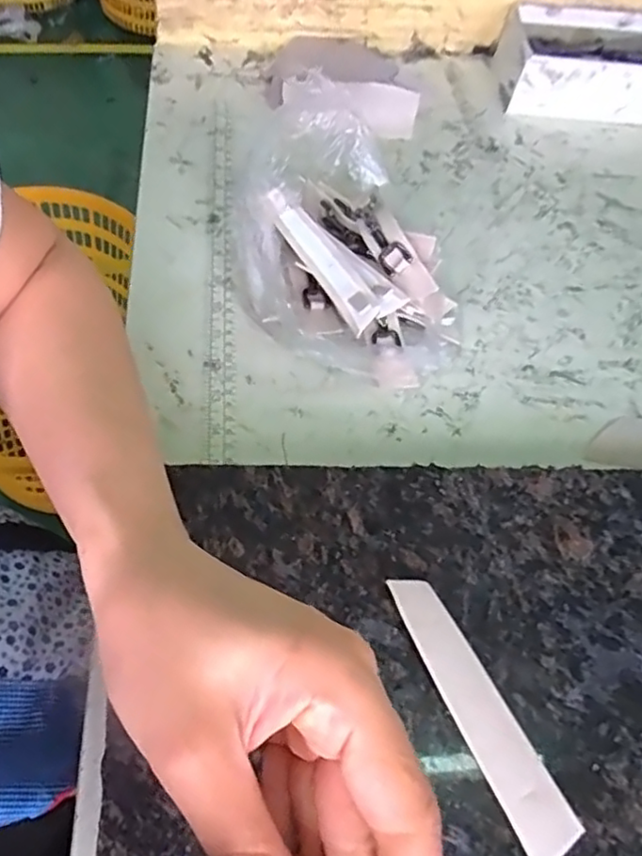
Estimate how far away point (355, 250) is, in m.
0.41
